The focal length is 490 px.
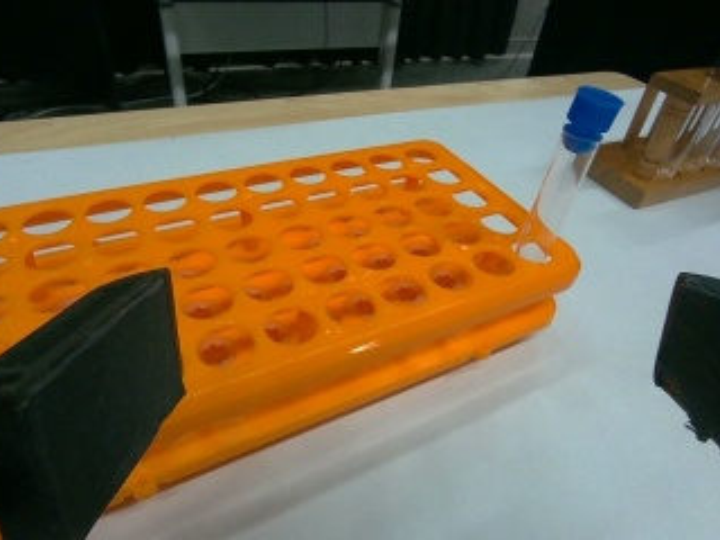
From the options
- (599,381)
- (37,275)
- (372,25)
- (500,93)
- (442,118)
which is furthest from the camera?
(372,25)

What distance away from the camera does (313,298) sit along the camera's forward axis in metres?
0.18

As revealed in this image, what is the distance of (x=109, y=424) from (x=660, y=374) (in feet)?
0.29

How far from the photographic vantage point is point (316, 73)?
2157 millimetres

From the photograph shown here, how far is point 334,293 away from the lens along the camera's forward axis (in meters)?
0.18

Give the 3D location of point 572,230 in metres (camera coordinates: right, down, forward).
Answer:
(0.140, -0.026, 0.316)

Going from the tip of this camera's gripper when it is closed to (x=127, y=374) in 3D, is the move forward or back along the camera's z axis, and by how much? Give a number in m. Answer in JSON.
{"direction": "back", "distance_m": 0.040}

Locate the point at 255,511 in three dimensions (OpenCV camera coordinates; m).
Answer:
(-0.035, 0.082, 0.164)

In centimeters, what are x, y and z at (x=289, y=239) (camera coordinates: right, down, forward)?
(-3.0, -1.3, 20.6)

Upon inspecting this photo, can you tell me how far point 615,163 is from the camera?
14.25 inches

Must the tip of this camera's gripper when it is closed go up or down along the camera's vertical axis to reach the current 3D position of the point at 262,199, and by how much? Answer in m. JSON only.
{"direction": "up", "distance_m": 0.039}

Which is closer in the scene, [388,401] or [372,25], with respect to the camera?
[388,401]

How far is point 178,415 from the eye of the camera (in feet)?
0.47

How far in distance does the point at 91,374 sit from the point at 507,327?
0.585 feet

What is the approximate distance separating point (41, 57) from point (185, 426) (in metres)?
1.80

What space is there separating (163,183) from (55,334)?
6.80 inches

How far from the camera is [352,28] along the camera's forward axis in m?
1.73

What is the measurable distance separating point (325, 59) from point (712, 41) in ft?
5.18

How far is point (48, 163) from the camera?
1.031 ft

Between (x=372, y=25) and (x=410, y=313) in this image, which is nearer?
(x=410, y=313)

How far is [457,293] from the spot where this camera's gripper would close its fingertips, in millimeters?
79

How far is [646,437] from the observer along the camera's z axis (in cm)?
20.1

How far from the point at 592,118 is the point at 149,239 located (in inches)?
6.72

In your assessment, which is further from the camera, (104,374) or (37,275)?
(37,275)

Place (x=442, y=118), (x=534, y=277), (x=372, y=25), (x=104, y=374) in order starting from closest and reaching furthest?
1. (x=104, y=374)
2. (x=534, y=277)
3. (x=442, y=118)
4. (x=372, y=25)

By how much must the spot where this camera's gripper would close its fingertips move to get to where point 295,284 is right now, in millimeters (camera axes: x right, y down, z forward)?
(-37, -1, 69)

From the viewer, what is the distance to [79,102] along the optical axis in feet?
5.38
